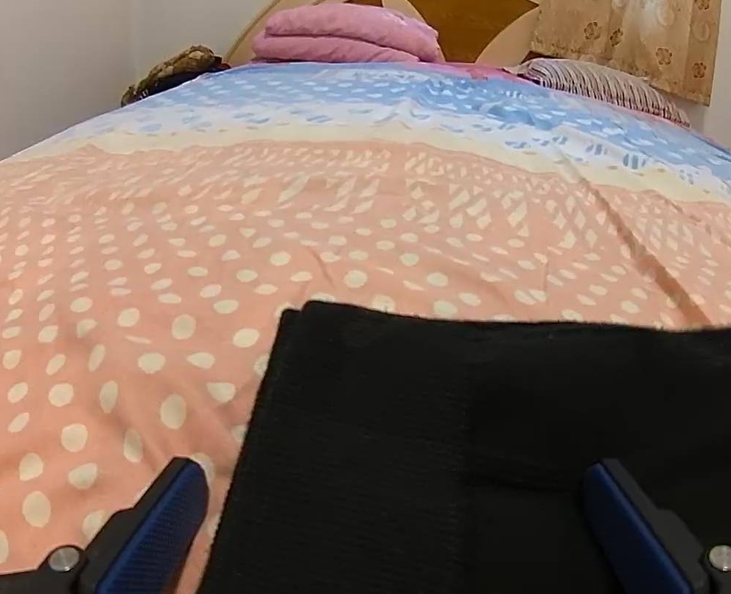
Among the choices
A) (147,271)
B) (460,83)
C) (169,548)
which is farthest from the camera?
(460,83)

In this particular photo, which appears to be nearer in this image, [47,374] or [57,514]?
[57,514]

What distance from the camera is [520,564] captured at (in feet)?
0.280

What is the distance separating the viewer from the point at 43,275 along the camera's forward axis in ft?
0.624

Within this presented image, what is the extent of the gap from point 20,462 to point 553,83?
1625mm

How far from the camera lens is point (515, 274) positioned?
0.210 metres

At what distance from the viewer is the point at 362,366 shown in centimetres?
11.6

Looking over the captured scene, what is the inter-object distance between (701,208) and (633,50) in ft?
5.322

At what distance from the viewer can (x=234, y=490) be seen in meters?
0.085

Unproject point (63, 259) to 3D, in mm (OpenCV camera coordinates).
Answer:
(-163, -23, 203)

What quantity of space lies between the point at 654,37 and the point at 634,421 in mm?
2033

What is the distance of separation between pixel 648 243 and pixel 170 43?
2156 millimetres

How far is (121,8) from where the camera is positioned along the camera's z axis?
59.67 inches

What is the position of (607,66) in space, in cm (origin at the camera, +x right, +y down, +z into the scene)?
(94.2, -94.5, 144.7)

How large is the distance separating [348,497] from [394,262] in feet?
0.454

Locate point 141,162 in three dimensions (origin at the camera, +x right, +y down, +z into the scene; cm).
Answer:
(-19.8, -12.1, 35.3)

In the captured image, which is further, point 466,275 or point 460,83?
point 460,83

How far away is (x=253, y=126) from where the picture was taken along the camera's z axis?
17.79 inches

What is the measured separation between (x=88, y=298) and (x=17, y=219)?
0.161m

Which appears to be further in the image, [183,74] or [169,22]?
[169,22]

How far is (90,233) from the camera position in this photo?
23.0 centimetres

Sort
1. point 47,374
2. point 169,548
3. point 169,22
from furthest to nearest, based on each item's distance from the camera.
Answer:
point 169,22, point 47,374, point 169,548

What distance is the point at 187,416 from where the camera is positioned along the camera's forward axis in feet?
0.394
